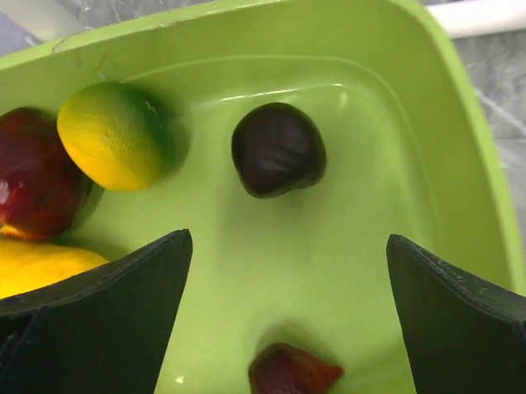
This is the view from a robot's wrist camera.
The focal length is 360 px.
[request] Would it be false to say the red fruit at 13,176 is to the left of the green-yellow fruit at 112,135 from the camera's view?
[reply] no
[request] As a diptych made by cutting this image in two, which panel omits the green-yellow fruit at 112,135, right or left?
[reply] right
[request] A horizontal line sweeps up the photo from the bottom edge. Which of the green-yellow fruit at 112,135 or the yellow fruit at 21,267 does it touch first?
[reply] the yellow fruit
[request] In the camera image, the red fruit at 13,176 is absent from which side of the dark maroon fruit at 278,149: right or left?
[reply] right
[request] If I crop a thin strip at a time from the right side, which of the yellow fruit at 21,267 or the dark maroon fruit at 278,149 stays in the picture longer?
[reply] the yellow fruit
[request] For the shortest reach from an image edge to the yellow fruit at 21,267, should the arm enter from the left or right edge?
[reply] left
